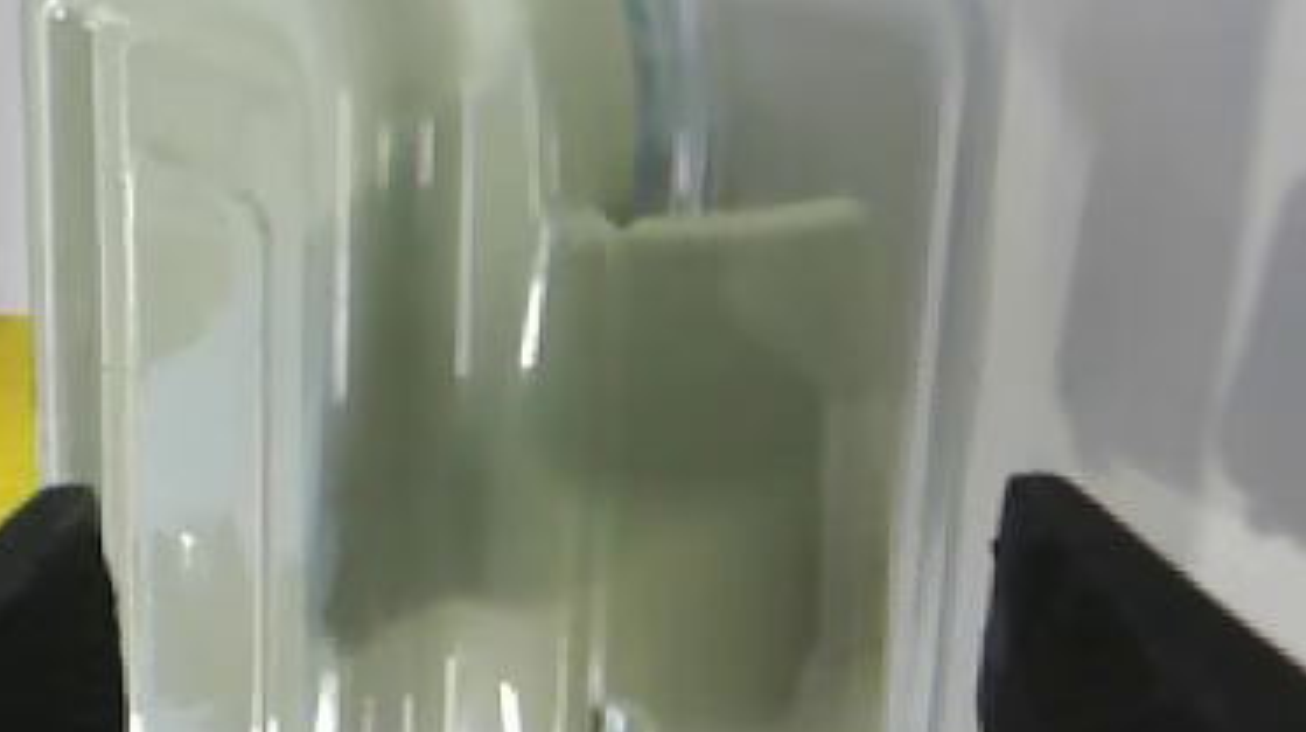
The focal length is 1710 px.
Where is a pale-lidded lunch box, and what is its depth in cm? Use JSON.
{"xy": [505, 141], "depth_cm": 10.3}
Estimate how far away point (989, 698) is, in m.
0.12
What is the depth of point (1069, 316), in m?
0.14
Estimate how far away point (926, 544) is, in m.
0.16
